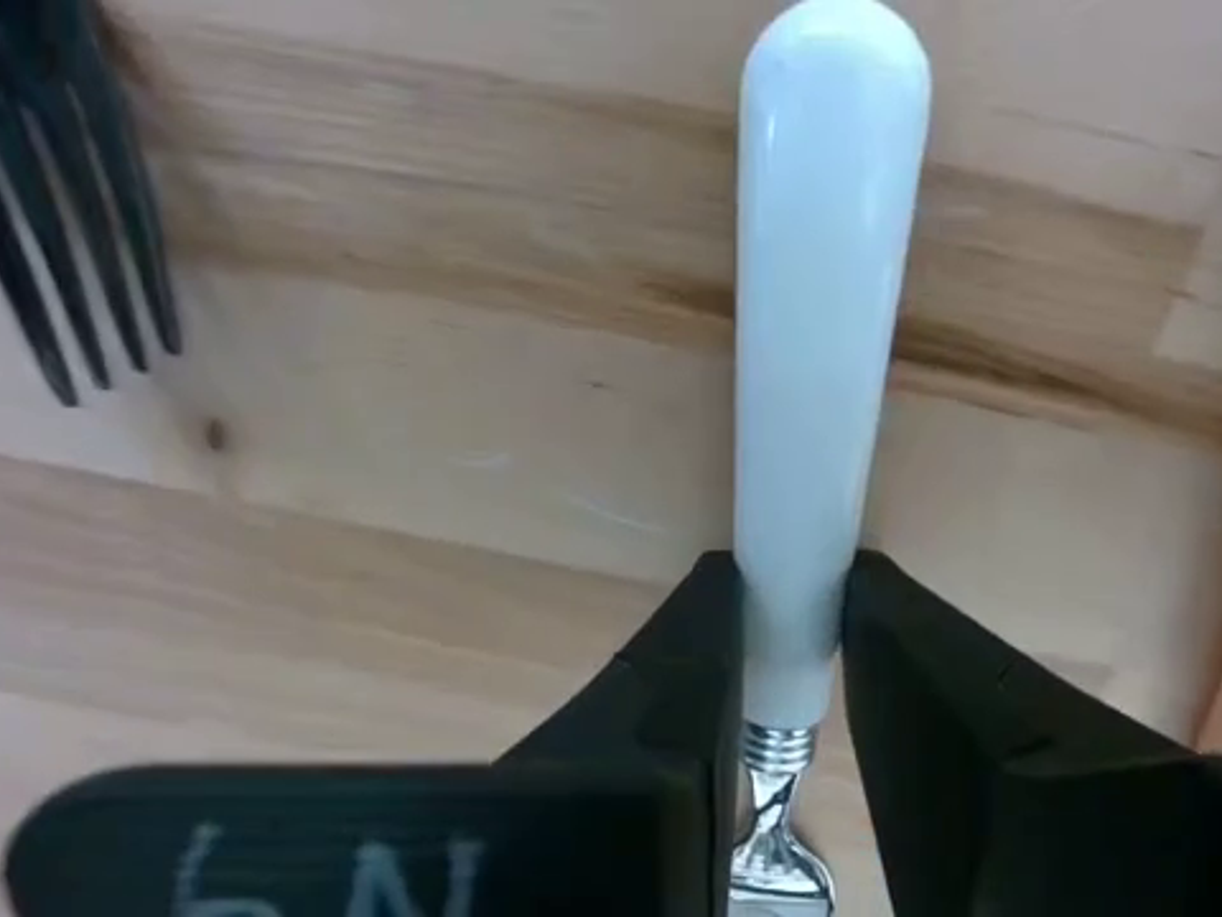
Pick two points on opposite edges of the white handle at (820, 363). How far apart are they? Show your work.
True size ≈ 1.5 cm
Endpoints: (740, 361), (887, 366)
Size in the image = sqrt((887 - 740)^2 + (366 - 361)^2) = 147 px
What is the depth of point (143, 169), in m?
0.082
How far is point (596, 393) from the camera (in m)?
0.090
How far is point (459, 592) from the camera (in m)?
0.101
